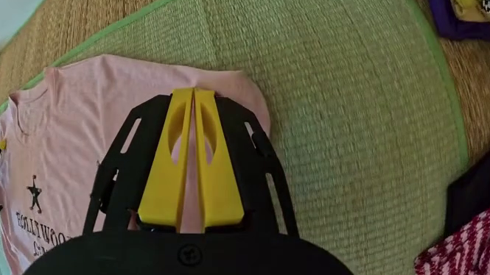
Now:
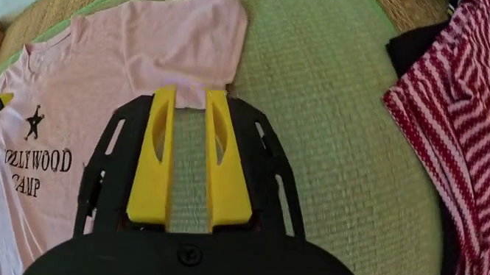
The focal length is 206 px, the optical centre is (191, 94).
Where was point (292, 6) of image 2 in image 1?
[340, 113]
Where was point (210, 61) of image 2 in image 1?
hidden
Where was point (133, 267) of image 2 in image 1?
on the gripper
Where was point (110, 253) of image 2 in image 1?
on the gripper
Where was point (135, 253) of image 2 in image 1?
on the gripper
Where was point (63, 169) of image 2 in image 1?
hidden
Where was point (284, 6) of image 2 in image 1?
[327, 113]
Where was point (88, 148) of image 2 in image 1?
hidden
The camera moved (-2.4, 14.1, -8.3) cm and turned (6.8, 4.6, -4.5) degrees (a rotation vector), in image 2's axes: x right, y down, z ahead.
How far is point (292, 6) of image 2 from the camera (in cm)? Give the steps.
Match in image 1: (340, 113)
Lens distortion: too large to triangulate
Depth ≈ 21.5 cm
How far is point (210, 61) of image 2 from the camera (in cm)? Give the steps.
Match in image 1: hidden, so can't triangulate
Depth ≈ 22.2 cm
